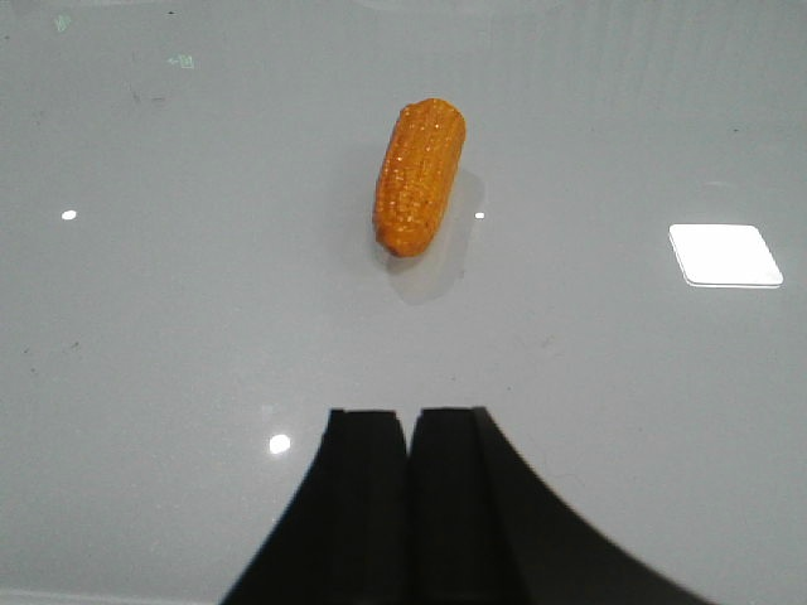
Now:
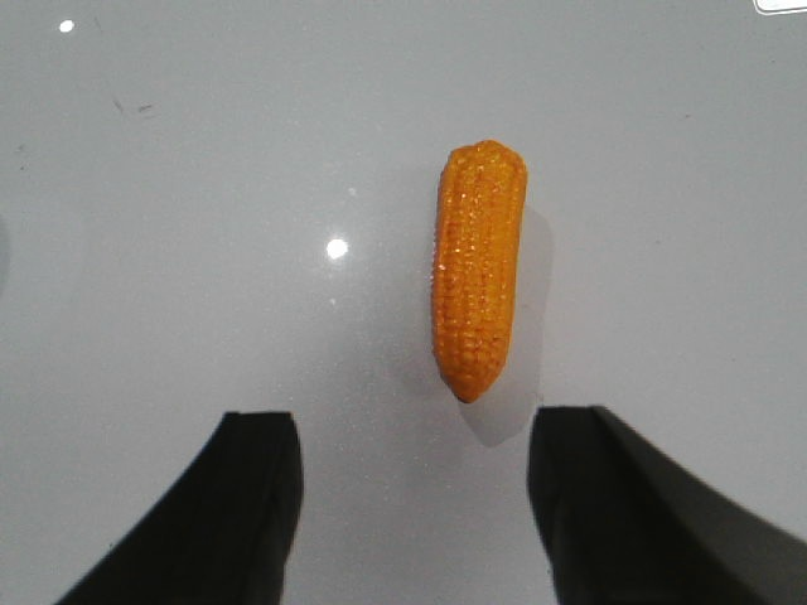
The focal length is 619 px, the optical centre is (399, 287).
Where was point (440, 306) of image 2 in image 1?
[384, 179]
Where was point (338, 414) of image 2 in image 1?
[276, 276]
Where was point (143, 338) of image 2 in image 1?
[107, 221]
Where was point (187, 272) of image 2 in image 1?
[162, 185]
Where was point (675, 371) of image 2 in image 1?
[579, 263]
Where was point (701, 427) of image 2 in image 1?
[599, 297]
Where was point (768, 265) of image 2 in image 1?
[657, 208]
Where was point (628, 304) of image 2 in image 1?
[542, 224]
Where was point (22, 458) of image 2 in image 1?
out of view
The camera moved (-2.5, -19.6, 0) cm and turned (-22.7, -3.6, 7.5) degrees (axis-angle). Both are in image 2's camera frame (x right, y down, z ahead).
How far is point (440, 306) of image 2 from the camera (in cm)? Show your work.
Same point in image 1: (384, 179)
Lens distortion: small
Without the rotation = (384, 179) rotated by (22.7, 3.6, -7.5) degrees = (390, -107)
Parallax in y = -107 - 306 = -413 px
Pixels from centre = -107 - 287 = -394 px
Depth = (focal length * move down - pixels from centre * move ahead) / parallax = (619 * (-19.6) - (-394) * 0) / (-413) = (-12132.4 - 0) / (-413) = -12132.4 / (-413) = 29.4 cm
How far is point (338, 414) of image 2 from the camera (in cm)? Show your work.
Same point in image 1: (276, 276)
Lens distortion: small
Without the rotation = (276, 276) rotated by (22.7, 3.6, -7.5) degrees = (290, 33)
Parallax in y = 33 - 414 = -381 px
Pixels from centre = 33 - 287 = -254 px
Depth = (focal length * move down - pixels from centre * move ahead) / parallax = (619 * (-19.6) - (-254) * 0) / (-381) = (-12132.4 - 0) / (-381) = -12132.4 / (-381) = 31.8 cm
